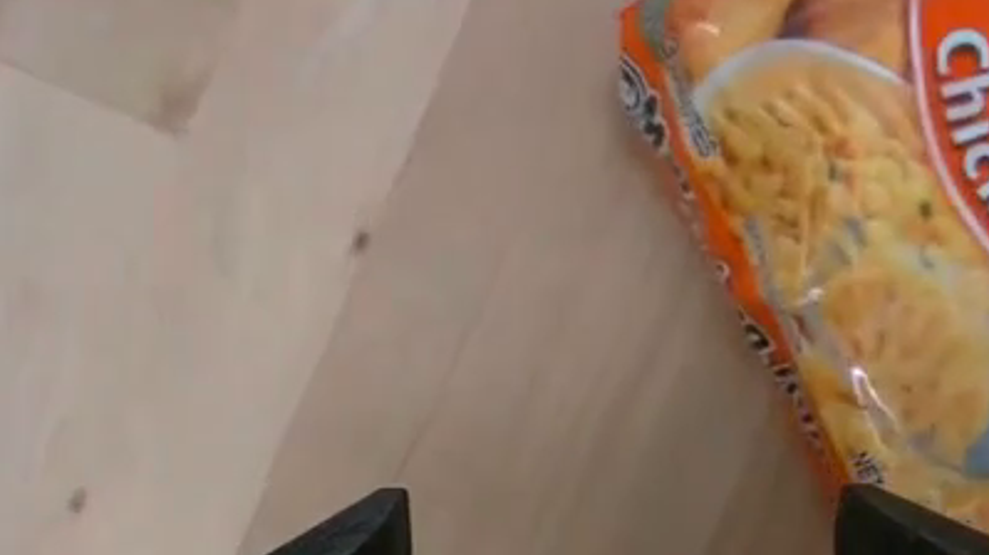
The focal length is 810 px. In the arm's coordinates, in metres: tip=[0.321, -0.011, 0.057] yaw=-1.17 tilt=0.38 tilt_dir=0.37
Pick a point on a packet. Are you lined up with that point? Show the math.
Packet: pixel (977, 122)
Going straight down, the gripper lands at: (602, 480)
Gap right in the picture ≈ 0.063 m
Gap up in the picture ≈ 0.064 m
Picture right, in the arm's axes = (cos(yaw), sin(yaw)) = (cos(-1.17), sin(-1.17)) = (0.390, -0.921)
Picture up, in the arm's axes = (-sin(yaw), cos(yaw)) = (0.921, 0.390)
Move = gap right × picture right + gap up × picture up = 0.063 × (0.390, -0.921) + 0.064 × (0.921, 0.390) = (0.084, -0.033) m
New position = tip + move = (0.321, -0.011) + (0.084, -0.033) = (0.405, -0.044) m
Length of the move = √(0.084² + (-0.033)²) = 0.090 m
Lined up (within 0.02 m)? 0.090 ≥ 0.02, so no
